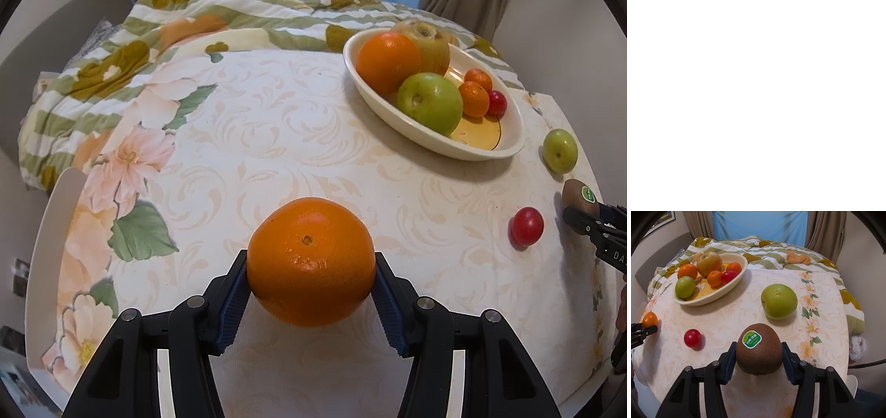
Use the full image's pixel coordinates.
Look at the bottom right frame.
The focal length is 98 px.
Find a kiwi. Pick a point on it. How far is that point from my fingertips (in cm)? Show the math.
Where the fingertips would meet: pixel (759, 346), depth ≈ 12.9 cm
Kiwi: pixel (759, 354), depth ≈ 8.7 cm
Forward = object depth - fingertip depth = 8.7 - 12.9 = -4.2 cm
Right of the fingertips ≈ 0.0 cm
Down from the fingertips ≈ -0.4 cm
Straight-line distance = √(forward² + right² + down²) = √((-4.2)² + 0.0² + (-0.4)²) = 4.2 cm
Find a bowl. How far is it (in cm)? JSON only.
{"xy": [730, 286], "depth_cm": 16.0}
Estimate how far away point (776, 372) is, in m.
0.117
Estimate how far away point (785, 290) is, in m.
0.126
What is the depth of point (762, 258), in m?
0.627
